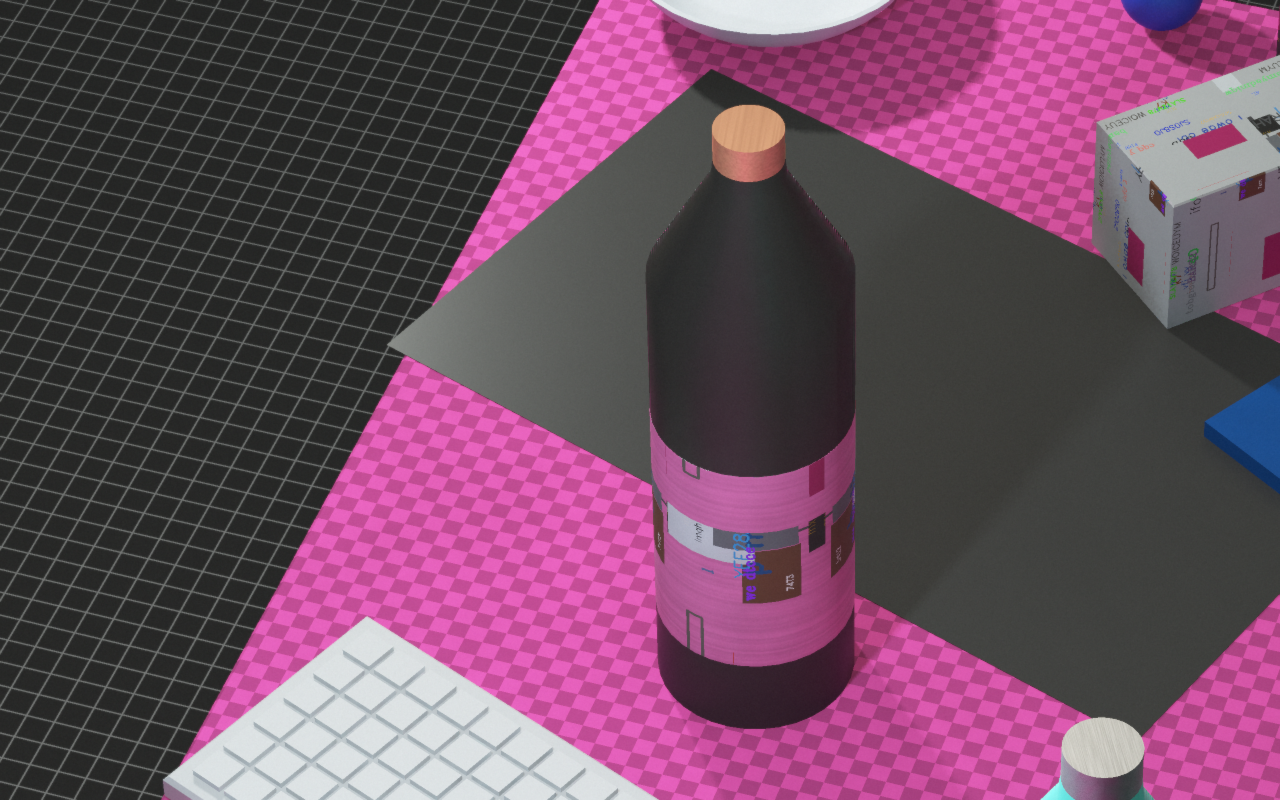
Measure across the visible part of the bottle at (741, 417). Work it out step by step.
Real size ≈ 8.7 cm
Edge pixels: (650, 417), (854, 417)
Size in pixels = 854 - 650 = 204 px
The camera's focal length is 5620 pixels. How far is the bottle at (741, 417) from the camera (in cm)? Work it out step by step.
Distance from the camera = focal length × real size / size in pixels = 5620 × 8.7 / 204 = 239.7 cm
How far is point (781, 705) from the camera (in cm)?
246.9
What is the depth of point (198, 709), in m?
3.75
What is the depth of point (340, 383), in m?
3.98
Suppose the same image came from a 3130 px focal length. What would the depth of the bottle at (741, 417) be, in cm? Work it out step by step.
Distance from the camera = focal length × real size / size in pixels = 3130 × 8.7 / 204 = 133.5 cm
